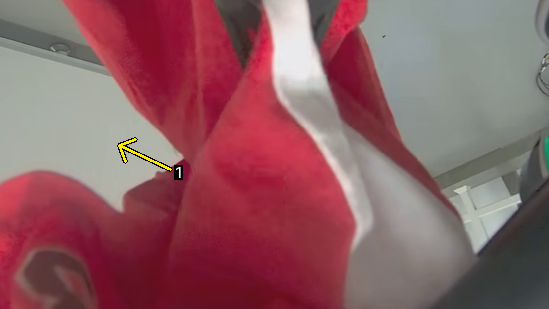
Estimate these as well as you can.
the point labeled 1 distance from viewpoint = 782 mm
